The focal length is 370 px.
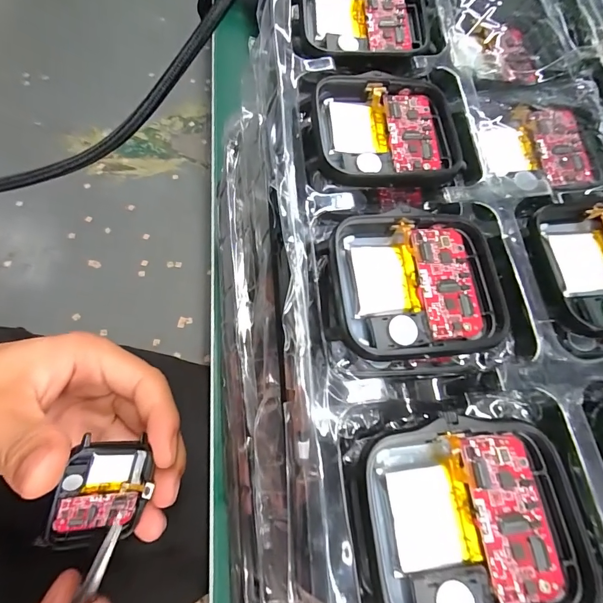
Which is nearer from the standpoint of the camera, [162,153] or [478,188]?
[478,188]

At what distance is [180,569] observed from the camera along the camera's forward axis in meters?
0.277

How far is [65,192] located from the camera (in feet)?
3.339

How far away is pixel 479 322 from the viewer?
0.097m

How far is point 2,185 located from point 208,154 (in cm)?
100.1

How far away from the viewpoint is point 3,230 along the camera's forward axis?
0.969 metres

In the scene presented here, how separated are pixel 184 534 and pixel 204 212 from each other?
0.850 metres

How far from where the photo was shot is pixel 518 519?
81 mm

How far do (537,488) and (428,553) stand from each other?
0.091 ft

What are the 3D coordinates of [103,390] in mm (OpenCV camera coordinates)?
(-103, 45, 198)

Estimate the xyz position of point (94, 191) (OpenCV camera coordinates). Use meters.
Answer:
(-0.577, -0.312, 1.022)

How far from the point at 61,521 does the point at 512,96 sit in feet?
0.792

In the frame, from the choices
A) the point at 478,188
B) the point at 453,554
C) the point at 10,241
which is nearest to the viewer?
the point at 453,554

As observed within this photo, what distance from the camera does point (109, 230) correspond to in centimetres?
99.0

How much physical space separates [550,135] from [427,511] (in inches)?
4.91

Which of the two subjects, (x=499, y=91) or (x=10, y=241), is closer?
(x=499, y=91)

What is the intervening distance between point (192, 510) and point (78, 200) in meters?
1.014

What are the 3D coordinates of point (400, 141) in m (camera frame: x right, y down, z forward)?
(0.031, -0.050, 0.112)

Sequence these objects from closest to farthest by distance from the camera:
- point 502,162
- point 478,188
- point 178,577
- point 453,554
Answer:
point 453,554
point 478,188
point 502,162
point 178,577

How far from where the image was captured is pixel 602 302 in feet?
0.313

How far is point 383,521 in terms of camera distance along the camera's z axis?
0.276 ft

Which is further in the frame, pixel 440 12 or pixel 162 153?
pixel 162 153

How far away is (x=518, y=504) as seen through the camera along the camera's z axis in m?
0.082
